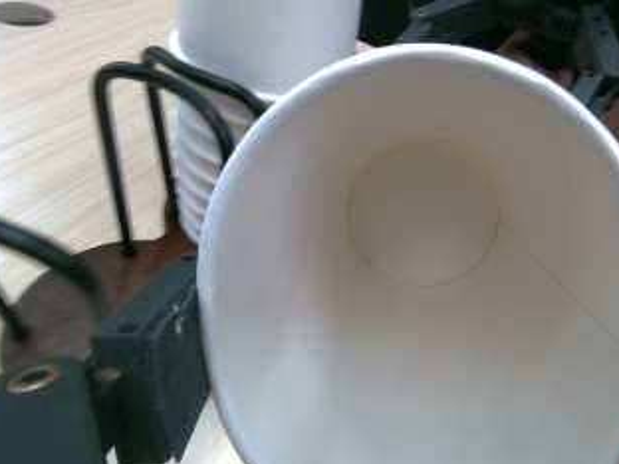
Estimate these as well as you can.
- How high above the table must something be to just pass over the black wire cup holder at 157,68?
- 13.1cm
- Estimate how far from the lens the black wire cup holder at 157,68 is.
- 18.9cm
